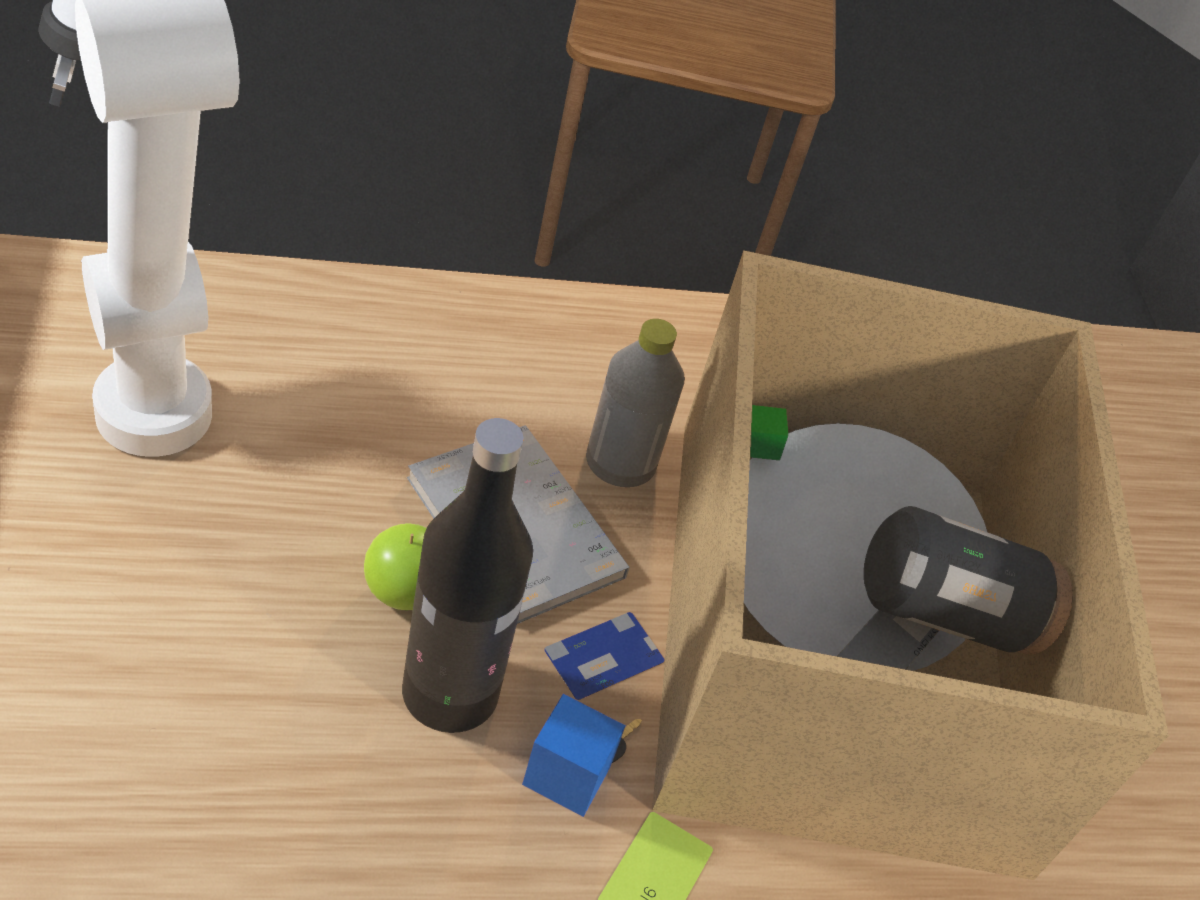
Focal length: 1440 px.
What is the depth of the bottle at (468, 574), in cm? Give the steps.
True span ≈ 7.3 cm
Edge pixels: (420, 563), (525, 587)
Apparent span = √((525 - 420)² + (587 - 563)²) = 108 px
Depth = focal length × true span / apparent span = 1440 × 7.3 / 108 = 97.3 cm
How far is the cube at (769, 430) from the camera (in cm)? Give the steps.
True span ≈ 4.3 cm
Edge pixels: (767, 458), (771, 407)
Apparent span = √((771 - 767)² + (458 - 407)²) = 51 px
Depth = focal length × true span / apparent span = 1440 × 4.3 / 51 = 121.4 cm
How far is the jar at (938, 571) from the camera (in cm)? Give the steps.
True span ≈ 15.8 cm
Edge pixels: (868, 548), (1068, 615)
Apparent span = √((1068 - 868)² + (615 - 548)²) = 211 px
Depth = focal length × true span / apparent span = 1440 × 15.8 / 211 = 107.8 cm
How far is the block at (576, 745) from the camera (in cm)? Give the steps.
True span ≈ 7.6 cm
Edge pixels: (549, 798), (595, 710)
Apparent span = √((595 - 549)² + (798 - 710)²) = 99 px
Depth = focal length × true span / apparent span = 1440 × 7.6 / 99 = 110.5 cm
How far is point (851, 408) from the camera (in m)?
1.296
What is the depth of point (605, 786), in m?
1.092
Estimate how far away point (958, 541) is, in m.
1.068
